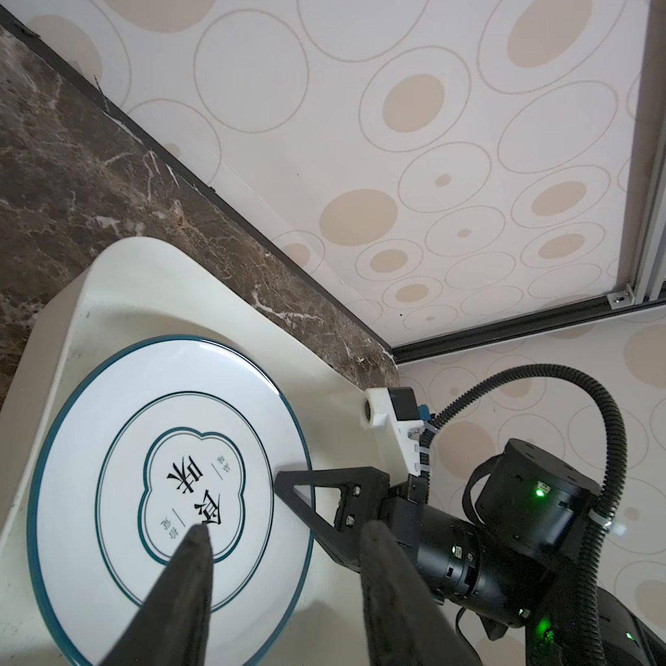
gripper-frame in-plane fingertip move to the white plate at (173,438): left 7.5 centimeters; down 9.0 centimeters
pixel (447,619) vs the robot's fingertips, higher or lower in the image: lower
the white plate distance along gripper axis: 14.2 centimeters
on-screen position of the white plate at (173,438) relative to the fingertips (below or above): above
